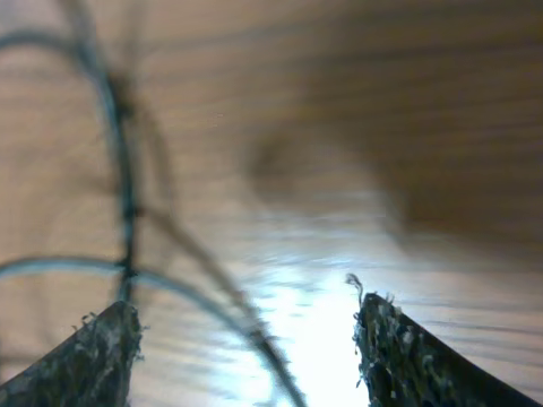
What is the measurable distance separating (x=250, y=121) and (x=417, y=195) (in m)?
0.061

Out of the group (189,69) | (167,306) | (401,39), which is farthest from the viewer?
(167,306)

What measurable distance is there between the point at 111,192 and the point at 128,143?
0.024m

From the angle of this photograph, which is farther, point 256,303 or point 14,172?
point 14,172

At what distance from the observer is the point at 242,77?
0.429ft

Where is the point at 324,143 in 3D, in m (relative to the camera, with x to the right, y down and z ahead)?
(0.017, -0.020, 0.126)

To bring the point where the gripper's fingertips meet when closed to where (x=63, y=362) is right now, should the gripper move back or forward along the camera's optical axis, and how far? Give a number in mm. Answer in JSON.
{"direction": "back", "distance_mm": 29}

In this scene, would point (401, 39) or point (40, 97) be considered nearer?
point (401, 39)

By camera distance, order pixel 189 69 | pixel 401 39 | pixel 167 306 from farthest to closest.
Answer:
pixel 167 306, pixel 189 69, pixel 401 39

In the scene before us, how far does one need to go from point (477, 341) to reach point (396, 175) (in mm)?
58

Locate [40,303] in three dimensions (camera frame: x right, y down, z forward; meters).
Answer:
(-0.124, 0.054, 0.185)

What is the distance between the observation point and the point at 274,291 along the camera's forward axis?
5.53 inches

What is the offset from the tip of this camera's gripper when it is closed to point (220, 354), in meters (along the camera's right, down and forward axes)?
(-0.013, 0.029, 0.059)

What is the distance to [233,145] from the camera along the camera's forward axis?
136 millimetres

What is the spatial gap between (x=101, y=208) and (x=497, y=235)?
15.2cm

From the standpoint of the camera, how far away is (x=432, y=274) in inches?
4.80

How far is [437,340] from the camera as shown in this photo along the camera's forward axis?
0.237 ft

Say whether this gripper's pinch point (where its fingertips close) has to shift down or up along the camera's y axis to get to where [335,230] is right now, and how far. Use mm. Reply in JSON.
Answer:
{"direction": "up", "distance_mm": 25}

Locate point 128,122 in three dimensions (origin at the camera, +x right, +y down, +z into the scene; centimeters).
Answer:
(-6.0, -3.4, 14.9)

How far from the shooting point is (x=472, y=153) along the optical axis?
11.3 cm

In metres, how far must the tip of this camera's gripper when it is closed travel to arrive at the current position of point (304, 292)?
0.047

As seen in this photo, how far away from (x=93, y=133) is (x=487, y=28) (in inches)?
5.83

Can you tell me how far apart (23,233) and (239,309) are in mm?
125

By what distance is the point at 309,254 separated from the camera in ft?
0.439

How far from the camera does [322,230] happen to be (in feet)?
0.429

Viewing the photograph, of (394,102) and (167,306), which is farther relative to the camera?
(167,306)

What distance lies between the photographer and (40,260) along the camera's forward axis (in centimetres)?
18.0
